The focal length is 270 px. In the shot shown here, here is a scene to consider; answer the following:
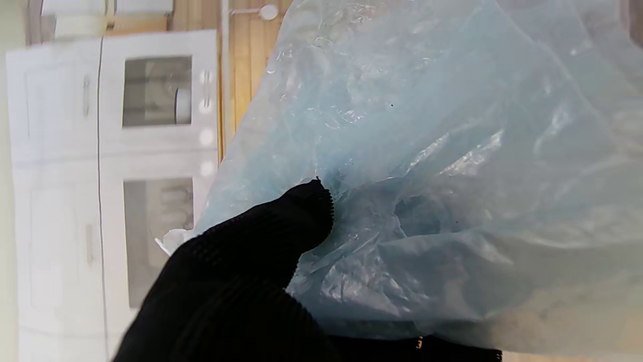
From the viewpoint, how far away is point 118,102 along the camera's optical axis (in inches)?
18.57

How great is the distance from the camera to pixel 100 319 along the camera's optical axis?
46.0 centimetres

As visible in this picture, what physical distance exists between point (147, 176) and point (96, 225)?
12.3cm

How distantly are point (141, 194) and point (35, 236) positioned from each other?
8.61 inches

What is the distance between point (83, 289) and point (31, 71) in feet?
1.341

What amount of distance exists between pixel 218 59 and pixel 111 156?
24.8 centimetres

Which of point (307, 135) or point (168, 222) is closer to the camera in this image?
point (307, 135)

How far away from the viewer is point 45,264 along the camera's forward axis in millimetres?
475

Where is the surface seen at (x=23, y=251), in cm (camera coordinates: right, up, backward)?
(-52.0, -10.8, -48.2)

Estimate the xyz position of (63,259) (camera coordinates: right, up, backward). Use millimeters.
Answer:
(-435, -119, -470)

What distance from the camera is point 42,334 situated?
471mm

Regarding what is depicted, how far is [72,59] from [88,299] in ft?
1.397

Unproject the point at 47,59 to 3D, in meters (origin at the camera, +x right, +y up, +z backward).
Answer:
(-0.488, 0.240, -0.493)

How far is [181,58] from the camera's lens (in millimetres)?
480

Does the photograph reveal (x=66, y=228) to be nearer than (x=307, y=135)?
No

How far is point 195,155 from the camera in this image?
0.463m

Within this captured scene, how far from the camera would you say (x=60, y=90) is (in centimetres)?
48.4

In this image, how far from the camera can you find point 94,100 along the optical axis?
0.475 m

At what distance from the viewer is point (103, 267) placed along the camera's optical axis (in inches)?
18.18

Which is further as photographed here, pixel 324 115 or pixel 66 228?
pixel 66 228

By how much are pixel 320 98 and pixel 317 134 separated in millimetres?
25
